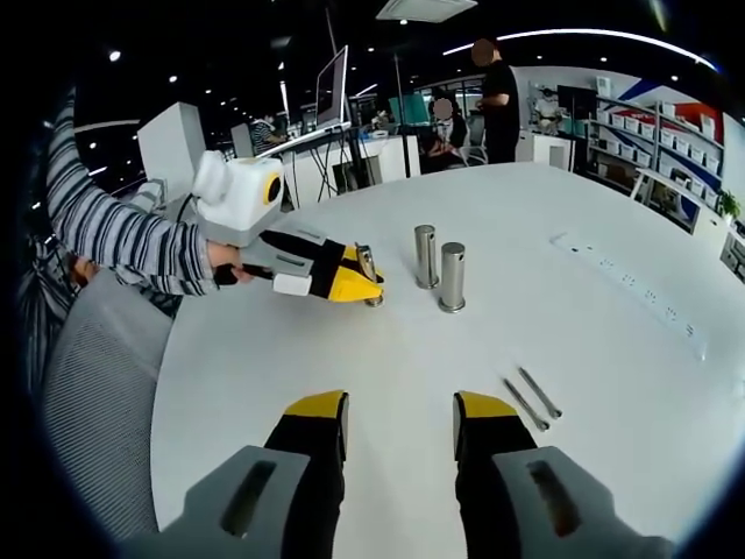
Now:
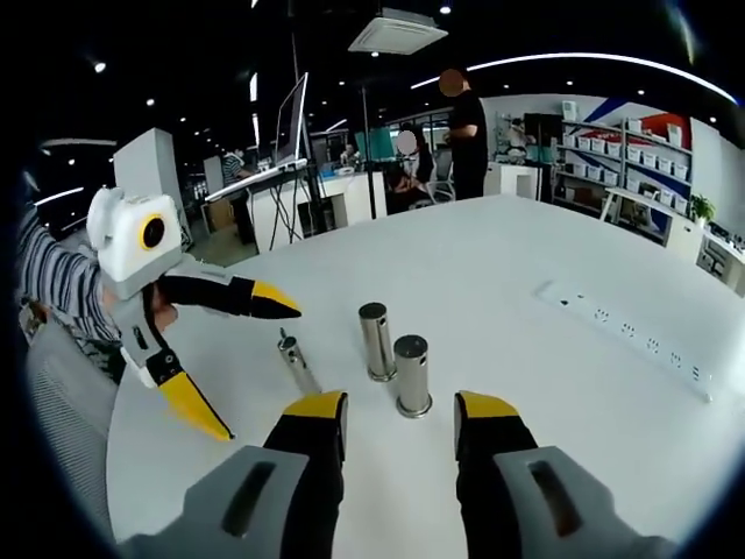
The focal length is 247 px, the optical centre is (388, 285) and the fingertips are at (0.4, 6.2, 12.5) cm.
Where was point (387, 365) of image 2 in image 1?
[431, 276]
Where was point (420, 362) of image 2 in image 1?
[459, 259]
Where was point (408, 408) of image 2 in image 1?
[447, 304]
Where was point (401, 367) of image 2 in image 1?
[443, 268]
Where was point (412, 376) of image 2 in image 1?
[451, 272]
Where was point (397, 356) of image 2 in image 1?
[442, 255]
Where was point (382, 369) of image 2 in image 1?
[427, 279]
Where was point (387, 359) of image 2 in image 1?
[432, 271]
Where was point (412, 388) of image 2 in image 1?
[451, 284]
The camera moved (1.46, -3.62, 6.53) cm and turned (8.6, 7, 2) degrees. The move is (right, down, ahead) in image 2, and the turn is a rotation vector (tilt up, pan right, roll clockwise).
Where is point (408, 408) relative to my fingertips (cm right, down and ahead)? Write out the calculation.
In image 1: (447, 304)
Lens distortion: too large to triangulate
Depth ~ 15.8 cm
Right of the camera ~ 1.4 cm
Down from the camera ~ 8.6 cm
Offset = (right, down, depth) - fingertips = (1.4, 8.6, 15.8) - (0.4, 6.2, 12.5) = (1.0, 2.4, 3.3) cm
Between the fingers? no
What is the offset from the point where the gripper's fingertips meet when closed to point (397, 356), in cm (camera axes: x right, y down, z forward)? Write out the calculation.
In image 1: (442, 255)
Lens distortion: small
With the camera's turn undone = (442, 255) rotated by (-8.6, -7, -2) degrees = (410, 291)
Shift in y = 291 - 356 = -65 px
Pixels from centre = 291 - 285 = 6 px
Depth = (focal length * move down - pixels from centre * move ahead) / shift = (247 * (-3.62) - 6 * 6.53) / (-65) = (-894.14 - 39.18) / (-65) = -933.32 / (-65) = 14.4 cm
Right of the camera ~ 0.6 cm
Down from the camera ~ 4.3 cm
Offset = (right, down, depth) - fingertips = (0.6, 4.3, 14.4) - (0.4, 6.2, 12.5) = (0.2, -1.9, 1.9) cm
Between the fingers? no
